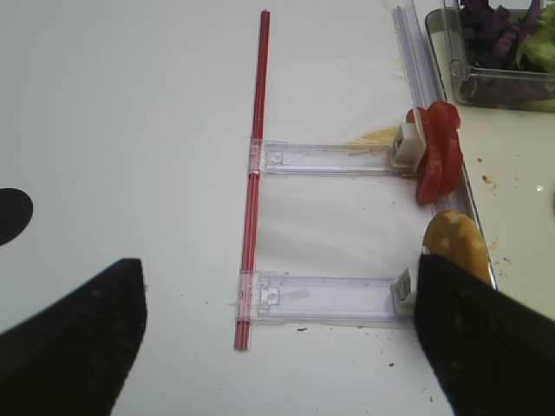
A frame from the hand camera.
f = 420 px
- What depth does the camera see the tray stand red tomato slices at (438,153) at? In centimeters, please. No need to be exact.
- 36 cm.
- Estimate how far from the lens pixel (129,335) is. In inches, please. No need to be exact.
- 4 in.
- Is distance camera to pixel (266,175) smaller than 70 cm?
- Yes.
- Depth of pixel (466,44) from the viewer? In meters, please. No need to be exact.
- 0.42 m.
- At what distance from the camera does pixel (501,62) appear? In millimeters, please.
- 436 mm.
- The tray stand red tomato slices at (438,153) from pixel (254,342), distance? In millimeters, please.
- 213 mm.
